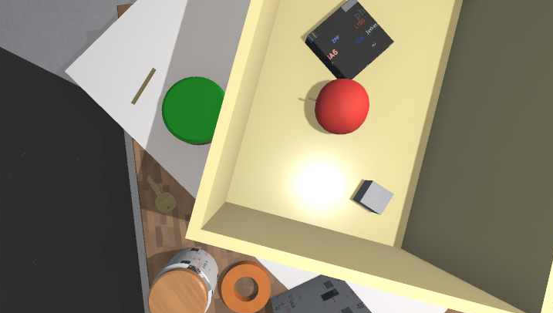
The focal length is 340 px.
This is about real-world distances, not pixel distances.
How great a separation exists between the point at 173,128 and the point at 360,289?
324 mm

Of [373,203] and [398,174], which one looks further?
[398,174]

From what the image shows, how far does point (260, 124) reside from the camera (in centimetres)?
45.1

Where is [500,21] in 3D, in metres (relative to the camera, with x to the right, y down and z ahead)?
(0.244, -0.147, 0.381)

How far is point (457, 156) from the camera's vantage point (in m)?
0.39

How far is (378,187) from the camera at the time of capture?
0.43 metres

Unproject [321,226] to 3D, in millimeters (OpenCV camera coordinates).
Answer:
(59, 94, 450)

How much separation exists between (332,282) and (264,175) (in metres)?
0.16

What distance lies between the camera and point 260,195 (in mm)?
446

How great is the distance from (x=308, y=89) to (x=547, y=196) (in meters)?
0.28

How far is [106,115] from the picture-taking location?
0.93 metres

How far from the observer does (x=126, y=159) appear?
3.392 feet

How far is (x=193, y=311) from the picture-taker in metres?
0.34

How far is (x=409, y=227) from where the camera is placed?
449 mm

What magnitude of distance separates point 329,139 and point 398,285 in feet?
0.82
